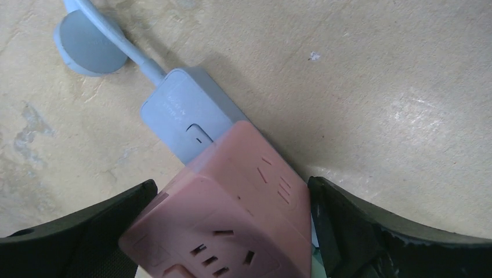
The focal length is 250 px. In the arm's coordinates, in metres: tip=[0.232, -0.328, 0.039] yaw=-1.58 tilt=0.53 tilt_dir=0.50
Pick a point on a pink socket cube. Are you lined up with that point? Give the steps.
Pink socket cube: at (223, 228)
Where the gripper would land: (236, 181)
Error right in the picture ≈ 0.015 m, ignoring height (the point only appears left of the landing spot because of the viewpoint)
Error up in the picture ≈ 0.017 m, ignoring height (the point only appears below the landing spot because of the viewpoint)
Picture right, in the arm's axes = (cos(yaw), sin(yaw)) = (cos(-1.58), sin(-1.58)) = (-0.009, -1.000)
Picture up, in the arm's axes = (-sin(yaw), cos(yaw)) = (1.000, -0.009)
Move = error right × picture right + error up × picture up = 0.015 × (-0.009, -1.000) + 0.017 × (1.000, -0.009) = (0.017, -0.015) m
Target = tip + move = (0.232, -0.328) + (0.017, -0.015) = (0.249, -0.343) m
Distance to move = √(0.017² + (-0.015)²) = 0.023 m
Lined up (within 0.02 m)? 0.023 ≥ 0.02, so no
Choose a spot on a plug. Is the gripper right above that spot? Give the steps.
Plug: at (190, 112)
Where the gripper would land: (236, 181)
Error right in the picture ≈ -0.024 m
Error up in the picture ≈ 0.041 m
Picture right, in the arm's axes = (cos(yaw), sin(yaw)) = (cos(-1.58), sin(-1.58)) = (-0.009, -1.000)
Picture up, in the arm's axes = (-sin(yaw), cos(yaw)) = (1.000, -0.009)
Move = error right × picture right + error up × picture up = -0.024 × (-0.009, -1.000) + 0.041 × (1.000, -0.009) = (0.041, 0.024) m
Target = tip + move = (0.232, -0.328) + (0.041, 0.024) = (0.273, -0.304) m
Distance to move = √(0.041² + 0.024²) = 0.048 m
Lined up (within 0.02 m)? 0.048 ≥ 0.02, so no
